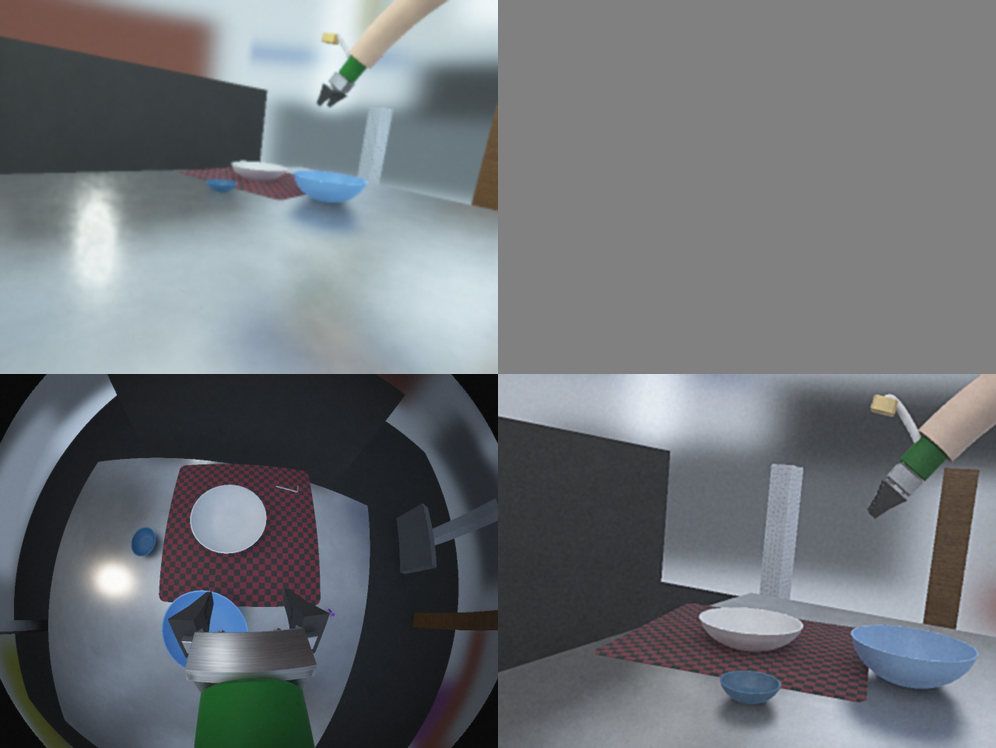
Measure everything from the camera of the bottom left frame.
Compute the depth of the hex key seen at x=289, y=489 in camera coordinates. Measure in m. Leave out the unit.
0.465
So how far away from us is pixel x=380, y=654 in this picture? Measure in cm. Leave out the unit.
127.1
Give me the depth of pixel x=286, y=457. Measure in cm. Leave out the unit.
73.4
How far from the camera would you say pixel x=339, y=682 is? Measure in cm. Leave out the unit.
36.9
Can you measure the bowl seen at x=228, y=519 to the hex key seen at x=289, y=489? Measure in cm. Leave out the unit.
20.1
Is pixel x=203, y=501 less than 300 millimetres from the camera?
no
